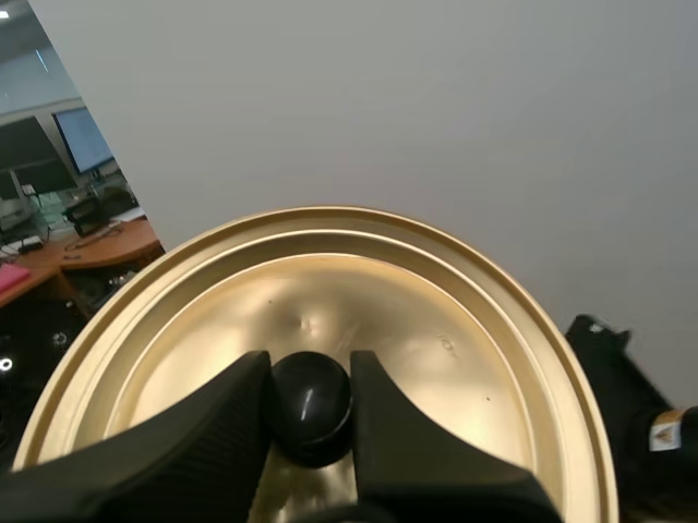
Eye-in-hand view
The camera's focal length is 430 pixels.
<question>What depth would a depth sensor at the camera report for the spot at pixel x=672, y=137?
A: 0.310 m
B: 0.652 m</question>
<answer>A</answer>
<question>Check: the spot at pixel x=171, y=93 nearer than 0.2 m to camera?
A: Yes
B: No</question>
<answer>B</answer>
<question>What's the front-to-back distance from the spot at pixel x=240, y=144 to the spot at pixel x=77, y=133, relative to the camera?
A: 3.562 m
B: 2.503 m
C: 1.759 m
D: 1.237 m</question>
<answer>B</answer>
